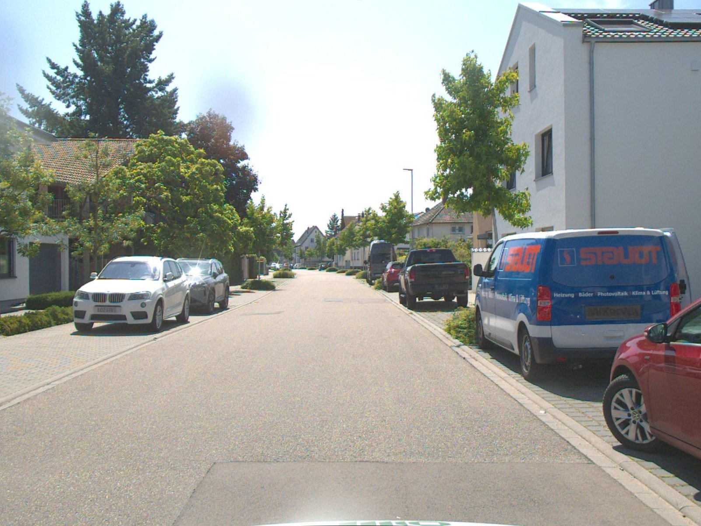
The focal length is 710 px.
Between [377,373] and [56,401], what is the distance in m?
4.08

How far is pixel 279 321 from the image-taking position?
18986mm

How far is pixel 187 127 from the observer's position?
59971 mm

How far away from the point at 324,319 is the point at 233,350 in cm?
695

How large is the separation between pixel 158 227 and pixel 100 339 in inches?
1009

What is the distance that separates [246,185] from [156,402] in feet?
158

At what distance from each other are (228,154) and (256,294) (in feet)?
67.1

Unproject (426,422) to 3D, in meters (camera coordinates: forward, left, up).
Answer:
(6.81, -0.73, -1.47)

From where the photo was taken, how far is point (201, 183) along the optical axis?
36067mm

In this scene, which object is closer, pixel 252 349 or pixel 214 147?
pixel 252 349

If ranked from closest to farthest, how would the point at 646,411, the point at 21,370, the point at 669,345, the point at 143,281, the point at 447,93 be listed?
the point at 669,345
the point at 646,411
the point at 21,370
the point at 447,93
the point at 143,281

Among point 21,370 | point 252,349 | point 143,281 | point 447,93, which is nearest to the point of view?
point 21,370

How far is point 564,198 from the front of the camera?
781 inches

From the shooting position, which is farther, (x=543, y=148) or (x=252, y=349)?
(x=543, y=148)

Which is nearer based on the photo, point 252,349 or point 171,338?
point 252,349

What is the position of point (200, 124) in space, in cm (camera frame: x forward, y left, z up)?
(5319, 1129, 992)

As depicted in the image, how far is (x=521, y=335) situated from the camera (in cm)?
960

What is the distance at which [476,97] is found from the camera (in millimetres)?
14479

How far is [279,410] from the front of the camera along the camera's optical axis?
23.9 feet

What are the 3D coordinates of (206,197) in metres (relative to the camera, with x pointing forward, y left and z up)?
(40.74, 8.31, 3.62)

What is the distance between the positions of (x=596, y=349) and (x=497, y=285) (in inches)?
102

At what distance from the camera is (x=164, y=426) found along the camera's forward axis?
6748mm

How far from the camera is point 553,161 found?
20.7 m
